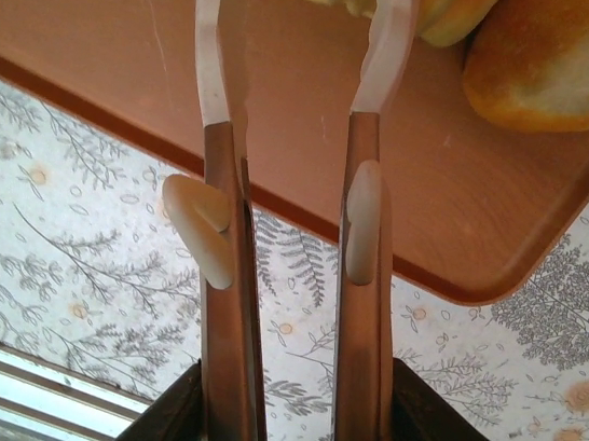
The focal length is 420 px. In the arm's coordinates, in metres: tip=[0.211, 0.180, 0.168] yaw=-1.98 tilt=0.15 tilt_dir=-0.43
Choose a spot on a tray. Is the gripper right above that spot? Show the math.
Tray: pixel (485, 197)
Going straight down, the gripper lands at: (291, 213)
Error right in the picture ≈ 0.113 m
Error up in the picture ≈ 0.006 m
Picture right, in the arm's axes = (cos(yaw), sin(yaw)) = (cos(-1.98), sin(-1.98)) = (-0.398, -0.917)
Picture up, in the arm's axes = (-sin(yaw), cos(yaw)) = (0.917, -0.398)
Move = error right × picture right + error up × picture up = 0.113 × (-0.398, -0.917) + 0.006 × (0.917, -0.398) = (-0.039, -0.106) m
Target = tip + move = (0.211, 0.180) + (-0.039, -0.106) = (0.172, 0.074) m
Distance to move = √((-0.039)² + (-0.106)²) = 0.113 m
Lined up (within 0.02 m)? 0.113 ≥ 0.02, so no
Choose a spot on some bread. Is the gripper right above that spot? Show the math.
Bread: pixel (548, 69)
Going straight down, the gripper lands at: (291, 213)
Error right in the picture ≈ 0.111 m
Error up in the picture ≈ 0.073 m
Picture right, in the arm's axes = (cos(yaw), sin(yaw)) = (cos(-1.98), sin(-1.98)) = (-0.398, -0.917)
Picture up, in the arm's axes = (-sin(yaw), cos(yaw)) = (0.917, -0.398)
Move = error right × picture right + error up × picture up = 0.111 × (-0.398, -0.917) + 0.073 × (0.917, -0.398) = (0.023, -0.131) m
Target = tip + move = (0.211, 0.180) + (0.023, -0.131) = (0.234, 0.049) m
Distance to move = √(0.023² + (-0.131)²) = 0.133 m
Lined up (within 0.02 m)? 0.133 ≥ 0.02, so no
